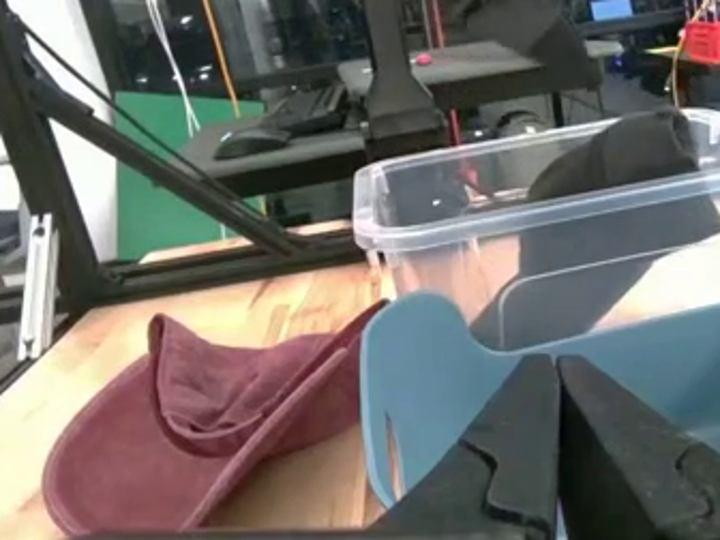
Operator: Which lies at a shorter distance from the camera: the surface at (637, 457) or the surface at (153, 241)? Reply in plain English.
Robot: Looking at the surface at (637, 457) and the surface at (153, 241), what sits nearer the lens is the surface at (637, 457).
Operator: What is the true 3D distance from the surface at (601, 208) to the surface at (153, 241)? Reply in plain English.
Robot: The real-world distance between the surface at (601, 208) and the surface at (153, 241) is approximately 3.579 metres.
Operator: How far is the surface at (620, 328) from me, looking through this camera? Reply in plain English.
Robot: In camera coordinates, the surface at (620, 328) has a depth of 0.340 metres.
